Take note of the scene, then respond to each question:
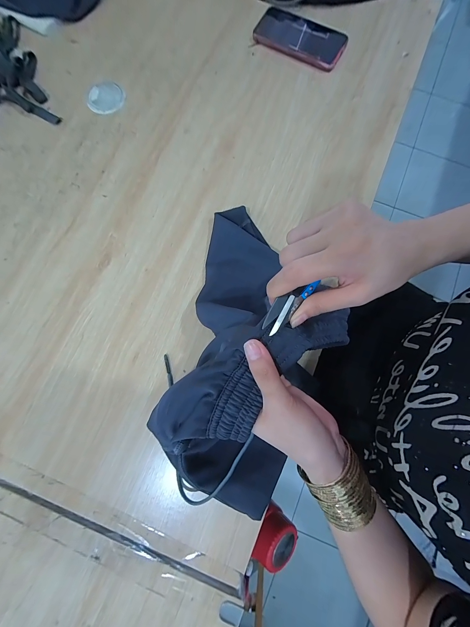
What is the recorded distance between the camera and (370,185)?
1.324ft

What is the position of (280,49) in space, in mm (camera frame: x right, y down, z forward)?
(87, -486, 475)

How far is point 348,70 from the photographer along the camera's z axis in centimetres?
45.6

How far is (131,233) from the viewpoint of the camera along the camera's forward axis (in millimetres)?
400

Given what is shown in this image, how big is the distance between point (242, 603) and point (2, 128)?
79.8 cm

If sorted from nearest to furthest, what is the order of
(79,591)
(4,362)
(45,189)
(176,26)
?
(79,591) < (4,362) < (45,189) < (176,26)

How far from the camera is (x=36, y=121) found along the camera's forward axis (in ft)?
1.49

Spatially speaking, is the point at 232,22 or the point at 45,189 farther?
the point at 232,22

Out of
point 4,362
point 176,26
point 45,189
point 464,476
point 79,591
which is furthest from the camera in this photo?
point 176,26

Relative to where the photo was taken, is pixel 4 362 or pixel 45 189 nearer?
pixel 4 362

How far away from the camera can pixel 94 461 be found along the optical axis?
0.33 metres

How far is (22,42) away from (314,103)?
1.799 ft

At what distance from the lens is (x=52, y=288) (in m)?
0.38

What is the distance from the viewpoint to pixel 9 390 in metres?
0.35

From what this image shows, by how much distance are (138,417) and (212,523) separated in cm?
17.0

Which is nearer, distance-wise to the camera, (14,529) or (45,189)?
(14,529)

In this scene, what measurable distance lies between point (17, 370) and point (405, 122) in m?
1.94

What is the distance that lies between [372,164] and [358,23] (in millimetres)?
307

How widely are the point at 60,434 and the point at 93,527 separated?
12.6cm

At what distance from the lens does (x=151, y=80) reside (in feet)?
1.54

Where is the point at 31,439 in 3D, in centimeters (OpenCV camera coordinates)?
(-27.3, 17.3, 33.5)

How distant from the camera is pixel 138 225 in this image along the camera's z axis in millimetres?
403

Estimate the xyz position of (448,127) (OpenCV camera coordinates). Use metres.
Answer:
(1.188, -1.022, 1.343)
